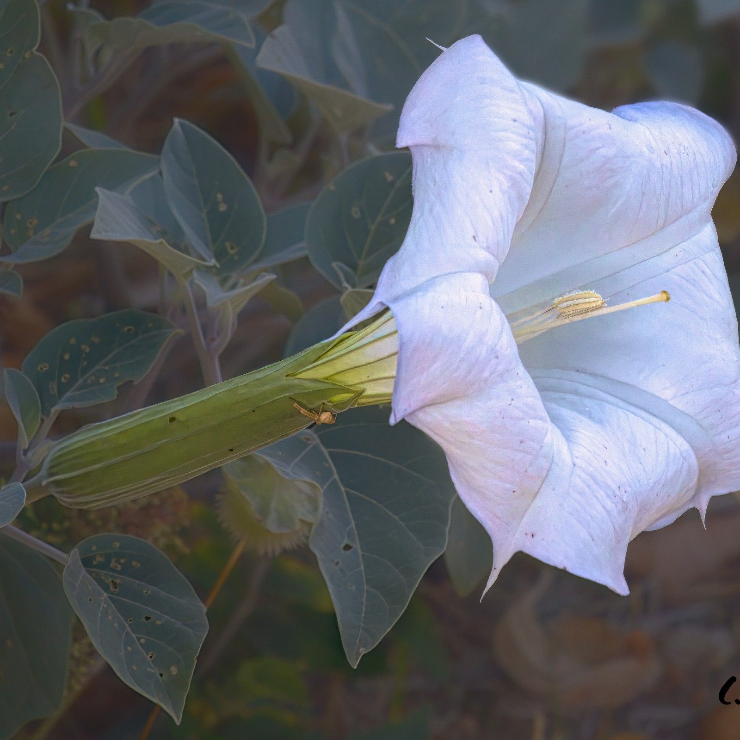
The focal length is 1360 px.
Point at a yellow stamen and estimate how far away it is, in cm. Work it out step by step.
Position in the image: (570, 312)
Edges: (511, 325), (666, 290)
Size in pixels = √((666 - 511)² + (325 - 290)²) = 159 px
Real size ≈ 4.0 cm
Distance = focal length · real size / size in pixels = 1360 · 4.0 / 159 = 34.2 cm
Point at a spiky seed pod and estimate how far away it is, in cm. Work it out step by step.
Position in the image: (254, 528)
Edges: (216, 504), (296, 546)
Size in pixels = √((296 - 216)² + (546 - 504)²) = 90 px
Real size ≈ 2.6 cm
Distance = focal length · real size / size in pixels = 1360 · 2.6 / 90 = 39.3 cm
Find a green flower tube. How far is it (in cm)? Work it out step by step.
Position in the image: (219, 420)
Edges: (31, 492), (397, 350)
Size in pixels = √((397 - 31)² + (492 - 350)²) = 393 px
Real size ≈ 9.1 cm
Distance = focal length · real size / size in pixels = 1360 · 9.1 / 393 = 31.5 cm
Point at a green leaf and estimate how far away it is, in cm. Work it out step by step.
Position in the image: (371, 515)
Edges: (362, 410), (377, 643)
Size in pixels = √((377 - 362)² + (643 - 410)²) = 233 px
Real size ≈ 6.3 cm
Distance = focal length · real size / size in pixels = 1360 · 6.3 / 233 = 36.8 cm
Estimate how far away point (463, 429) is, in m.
0.286
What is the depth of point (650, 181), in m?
0.348
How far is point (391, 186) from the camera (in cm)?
38.7
